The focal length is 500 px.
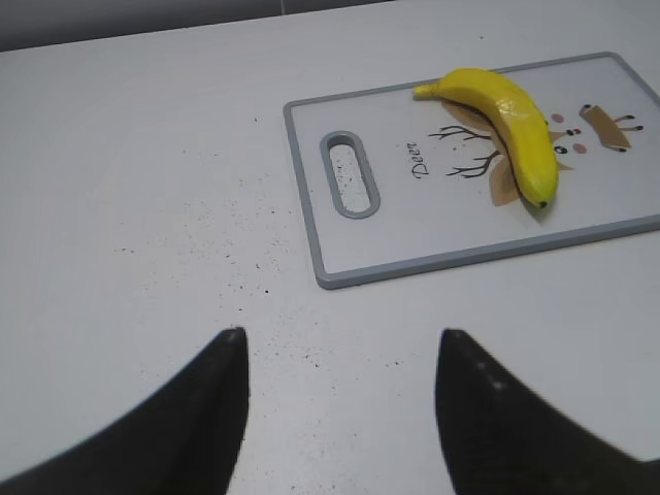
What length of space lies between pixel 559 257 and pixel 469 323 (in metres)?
0.094

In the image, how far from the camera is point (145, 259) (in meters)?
0.408

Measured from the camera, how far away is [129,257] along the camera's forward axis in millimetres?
411

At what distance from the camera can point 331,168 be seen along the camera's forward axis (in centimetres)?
45.5

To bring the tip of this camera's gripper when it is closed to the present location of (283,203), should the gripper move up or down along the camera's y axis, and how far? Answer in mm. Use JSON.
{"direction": "up", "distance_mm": 57}

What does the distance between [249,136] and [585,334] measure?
33.5 centimetres

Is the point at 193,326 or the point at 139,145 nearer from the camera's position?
the point at 193,326

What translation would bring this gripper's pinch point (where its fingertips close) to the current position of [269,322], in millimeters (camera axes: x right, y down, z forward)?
(-48, 33, 248)

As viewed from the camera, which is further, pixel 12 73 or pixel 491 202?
pixel 12 73

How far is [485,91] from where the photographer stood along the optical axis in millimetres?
461

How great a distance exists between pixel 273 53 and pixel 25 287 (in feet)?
1.148

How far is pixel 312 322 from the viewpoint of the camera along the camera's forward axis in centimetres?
36.7

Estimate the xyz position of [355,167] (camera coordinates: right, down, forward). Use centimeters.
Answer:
(2.0, -5.8, 45.6)

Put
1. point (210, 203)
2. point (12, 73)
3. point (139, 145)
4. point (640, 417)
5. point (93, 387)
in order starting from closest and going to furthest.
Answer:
point (640, 417) → point (93, 387) → point (210, 203) → point (139, 145) → point (12, 73)

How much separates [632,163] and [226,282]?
1.161 ft

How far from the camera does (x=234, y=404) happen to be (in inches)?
4.15

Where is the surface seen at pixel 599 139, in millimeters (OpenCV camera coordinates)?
(237, -82, 453)

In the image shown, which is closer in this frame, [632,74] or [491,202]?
[491,202]

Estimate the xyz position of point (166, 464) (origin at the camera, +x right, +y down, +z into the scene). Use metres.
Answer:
(-0.022, 0.031, 0.068)

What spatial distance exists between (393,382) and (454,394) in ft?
0.795

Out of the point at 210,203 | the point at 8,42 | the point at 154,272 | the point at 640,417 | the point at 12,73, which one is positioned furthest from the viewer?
the point at 8,42

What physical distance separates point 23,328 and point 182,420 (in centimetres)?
36.2

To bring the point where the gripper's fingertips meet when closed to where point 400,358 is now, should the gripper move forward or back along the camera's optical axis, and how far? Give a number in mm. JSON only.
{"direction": "forward", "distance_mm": 226}

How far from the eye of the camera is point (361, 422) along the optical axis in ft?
1.056

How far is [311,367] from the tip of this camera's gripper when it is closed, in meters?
0.234

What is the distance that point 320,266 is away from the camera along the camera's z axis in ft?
1.278

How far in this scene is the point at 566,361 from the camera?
0.340 meters
